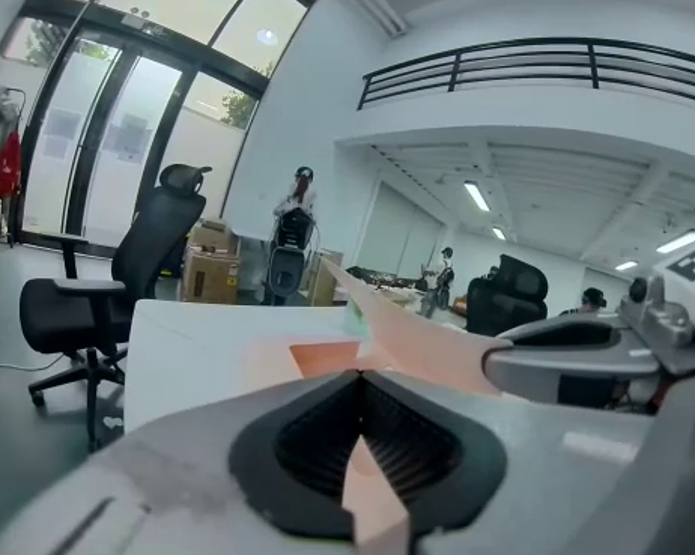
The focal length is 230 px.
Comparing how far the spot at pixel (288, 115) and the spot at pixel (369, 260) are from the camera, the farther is the spot at pixel (369, 260).
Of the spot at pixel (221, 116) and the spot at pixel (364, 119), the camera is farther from the spot at pixel (364, 119).
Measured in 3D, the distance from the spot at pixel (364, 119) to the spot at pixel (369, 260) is 2.44 meters.
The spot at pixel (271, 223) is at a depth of 2.81 meters.
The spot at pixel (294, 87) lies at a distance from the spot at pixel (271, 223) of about 1.82 meters.
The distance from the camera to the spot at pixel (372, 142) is 2.67 meters.
